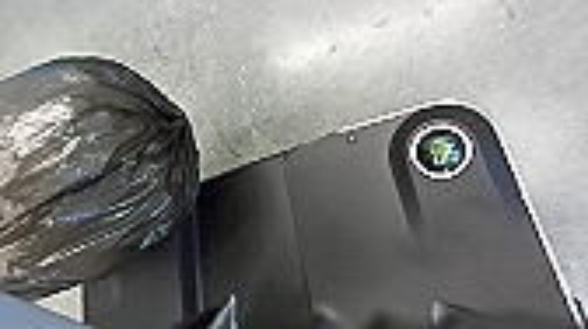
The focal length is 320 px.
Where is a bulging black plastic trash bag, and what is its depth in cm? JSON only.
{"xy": [99, 155], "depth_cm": 31.0}
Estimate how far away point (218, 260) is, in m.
0.46
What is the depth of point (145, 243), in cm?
35.5
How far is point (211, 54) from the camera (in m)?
0.78
